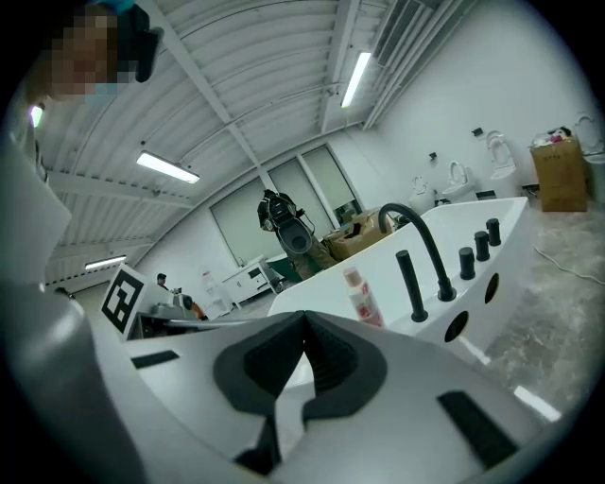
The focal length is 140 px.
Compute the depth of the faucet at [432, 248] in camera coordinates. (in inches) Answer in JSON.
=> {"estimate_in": 11.1}
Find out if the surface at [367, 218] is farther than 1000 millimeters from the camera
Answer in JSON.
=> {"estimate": true}
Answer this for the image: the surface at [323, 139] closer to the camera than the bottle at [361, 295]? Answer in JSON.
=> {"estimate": false}
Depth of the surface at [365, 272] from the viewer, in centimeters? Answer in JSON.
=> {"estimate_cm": 98.0}
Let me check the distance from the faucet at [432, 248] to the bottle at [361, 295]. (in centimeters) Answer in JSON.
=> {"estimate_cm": 22.0}
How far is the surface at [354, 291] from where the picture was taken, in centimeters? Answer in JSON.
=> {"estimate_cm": 27.0}
